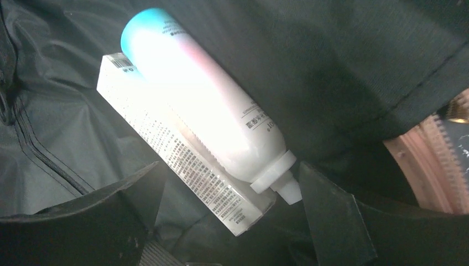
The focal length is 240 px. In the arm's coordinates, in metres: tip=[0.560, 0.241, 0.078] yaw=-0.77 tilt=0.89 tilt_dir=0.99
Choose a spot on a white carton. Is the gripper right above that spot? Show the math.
White carton: pixel (235, 203)
Spot straight below the gripper: (231, 166)
Gap right in the image ≈ 0.001 m
Gap up in the image ≈ -0.025 m
Image right, in the arm's axes = (cos(yaw), sin(yaw)) = (cos(-0.77), sin(-0.77)) = (0.718, -0.696)
Image up, in the arm's axes = (-sin(yaw), cos(yaw)) = (0.696, 0.718)
Move = gap right × image right + gap up × image up = 0.001 × (0.718, -0.696) + (-0.025) × (0.696, 0.718) = (-0.017, -0.019) m
Target = tip + move = (0.560, 0.241) + (-0.017, -0.019) = (0.543, 0.222) m
Length of the move = √((-0.017)² + (-0.019)²) = 0.025 m
Lined up (within 0.02 m)? 0.025 ≥ 0.02, so no
